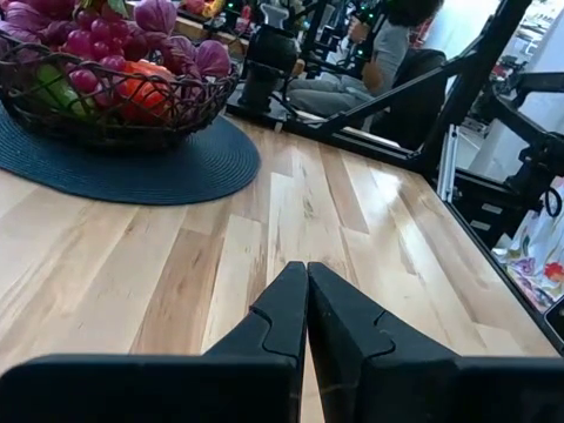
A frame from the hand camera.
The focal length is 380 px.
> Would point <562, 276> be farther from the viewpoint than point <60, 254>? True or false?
true
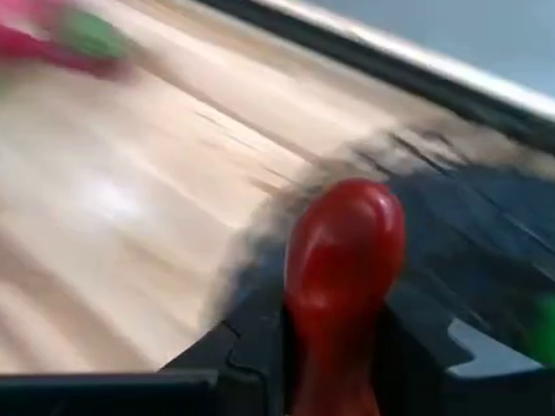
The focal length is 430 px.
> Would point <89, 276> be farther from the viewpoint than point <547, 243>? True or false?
true
